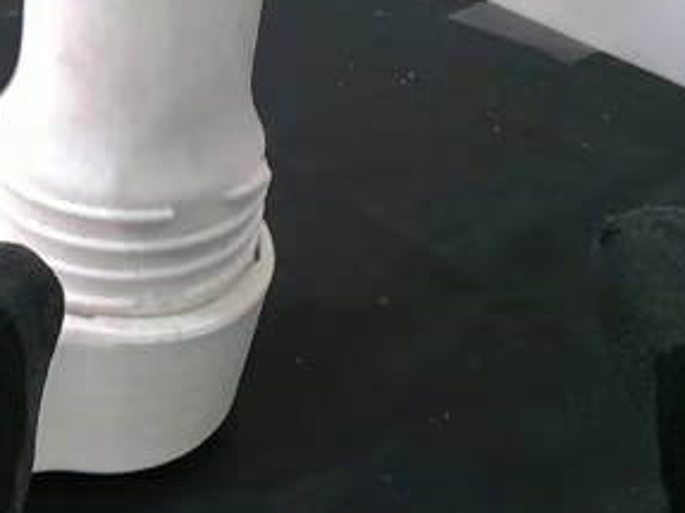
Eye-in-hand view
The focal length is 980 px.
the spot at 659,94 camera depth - 16.0 inches.
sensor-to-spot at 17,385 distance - 3.3 inches.
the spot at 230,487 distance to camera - 7.5 inches.
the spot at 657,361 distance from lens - 3.4 inches.
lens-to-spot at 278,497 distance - 7.6 inches.
